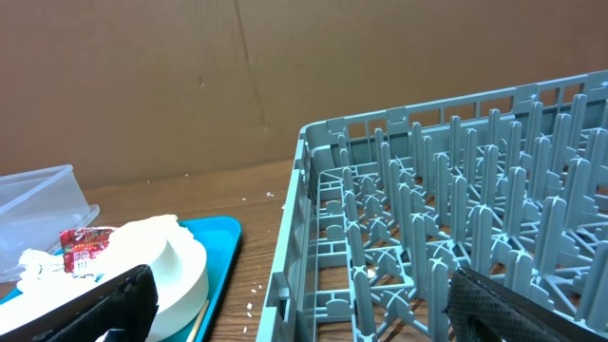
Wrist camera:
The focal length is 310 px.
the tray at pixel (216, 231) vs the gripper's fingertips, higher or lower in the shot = higher
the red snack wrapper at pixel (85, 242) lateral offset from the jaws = left: 0.298 metres
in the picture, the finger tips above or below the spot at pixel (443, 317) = above
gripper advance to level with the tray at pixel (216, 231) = 0.306 metres
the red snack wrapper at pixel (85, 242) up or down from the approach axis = down
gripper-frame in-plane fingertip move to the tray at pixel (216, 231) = left: 0.129 metres, down: 0.202 metres
